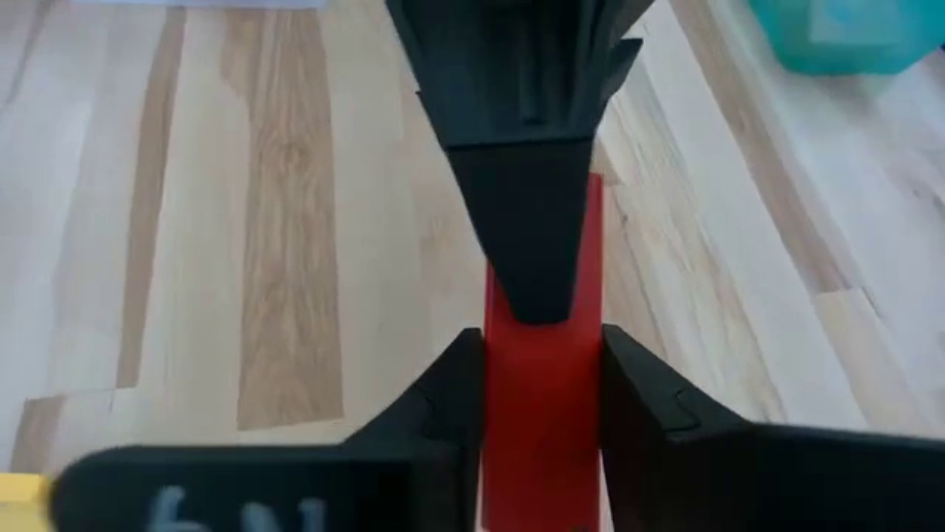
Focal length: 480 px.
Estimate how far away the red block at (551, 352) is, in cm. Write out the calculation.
Actual size ≈ 2.2 cm
Endpoints: (486, 352), (598, 353)
Apparent size = √((598 - 486)² + (353 - 352)²) = 112 px
Depth = focal length × actual size / apparent size = 480 × 2.2 / 112 = 9.4 cm
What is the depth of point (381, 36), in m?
0.329
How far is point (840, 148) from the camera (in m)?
0.330
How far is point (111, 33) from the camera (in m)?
0.304
